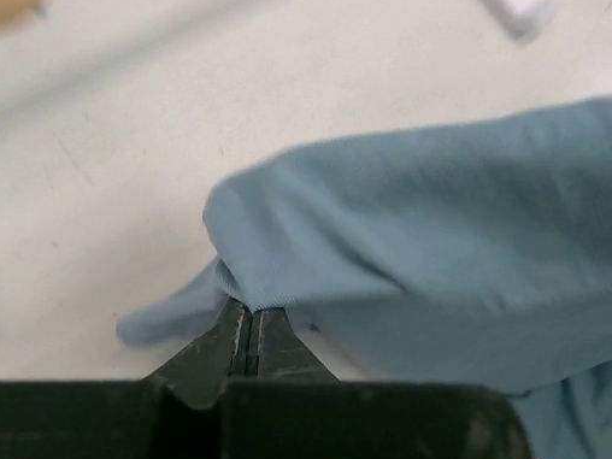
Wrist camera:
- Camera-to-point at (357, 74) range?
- I'd estimate 0.462m.
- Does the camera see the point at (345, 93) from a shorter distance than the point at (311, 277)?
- no
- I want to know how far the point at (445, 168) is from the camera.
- It's about 0.142m away.
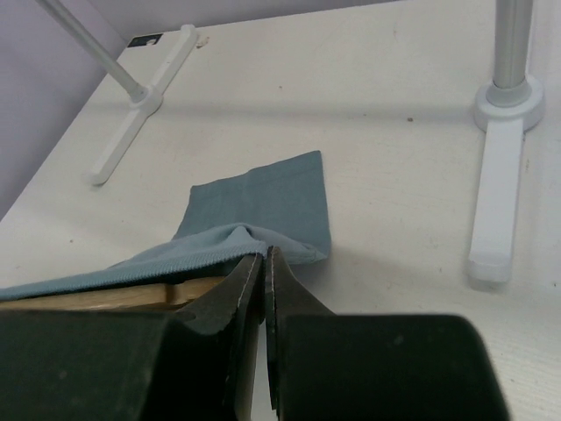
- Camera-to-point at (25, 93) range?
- I'd estimate 0.693m.
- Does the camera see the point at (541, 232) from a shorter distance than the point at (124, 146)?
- yes
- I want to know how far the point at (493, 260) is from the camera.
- It's about 0.270m away.
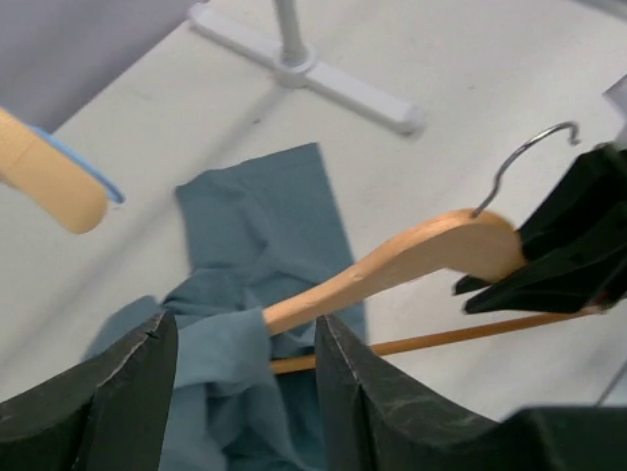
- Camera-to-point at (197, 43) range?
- I'd estimate 0.754m.
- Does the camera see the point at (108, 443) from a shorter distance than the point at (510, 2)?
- yes
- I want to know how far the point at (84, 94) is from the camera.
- It's about 0.724m away.
